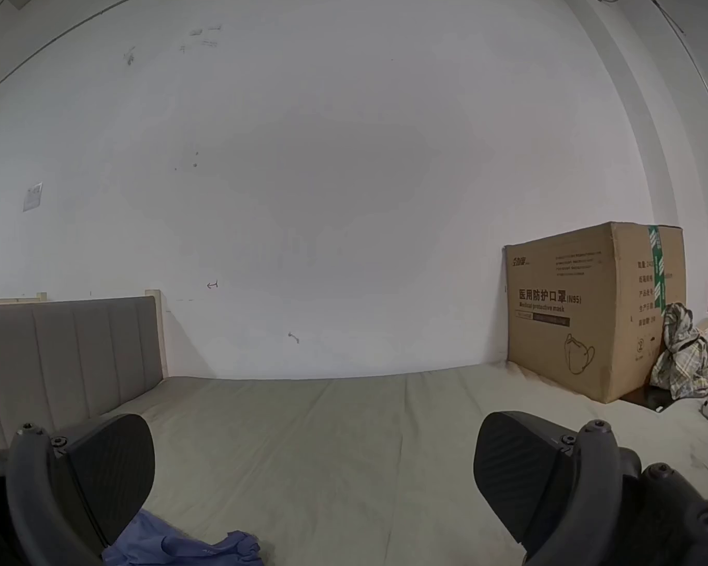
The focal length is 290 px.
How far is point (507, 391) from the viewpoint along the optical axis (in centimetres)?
83.7

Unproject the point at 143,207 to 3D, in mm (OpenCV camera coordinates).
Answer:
(-976, -353, 1101)

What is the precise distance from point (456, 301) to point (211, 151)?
1.260m

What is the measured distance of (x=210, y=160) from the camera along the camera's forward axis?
1.123m

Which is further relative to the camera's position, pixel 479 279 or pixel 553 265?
pixel 479 279

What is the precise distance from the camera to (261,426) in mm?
696

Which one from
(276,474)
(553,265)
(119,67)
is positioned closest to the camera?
(276,474)

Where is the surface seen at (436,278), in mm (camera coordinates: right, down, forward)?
(341, -18, 1187)

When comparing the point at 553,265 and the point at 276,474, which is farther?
the point at 553,265

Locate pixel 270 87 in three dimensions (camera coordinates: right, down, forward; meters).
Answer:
(-0.371, -0.922, 1.139)

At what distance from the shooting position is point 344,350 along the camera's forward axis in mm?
1162

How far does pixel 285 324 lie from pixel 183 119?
1.106 metres

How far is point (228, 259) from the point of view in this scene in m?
1.132

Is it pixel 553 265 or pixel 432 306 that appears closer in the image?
pixel 553 265

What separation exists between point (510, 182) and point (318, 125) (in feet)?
2.998

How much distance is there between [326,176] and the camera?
1.157m

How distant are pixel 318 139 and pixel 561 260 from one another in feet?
3.463

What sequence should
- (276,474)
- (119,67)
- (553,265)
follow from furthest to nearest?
(119,67) → (553,265) → (276,474)

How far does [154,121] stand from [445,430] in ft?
5.794

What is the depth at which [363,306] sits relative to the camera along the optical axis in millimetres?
1167

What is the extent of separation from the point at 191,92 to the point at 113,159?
55.4 cm

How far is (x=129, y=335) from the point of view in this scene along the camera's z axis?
0.836 metres

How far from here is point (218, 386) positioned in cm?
100.3
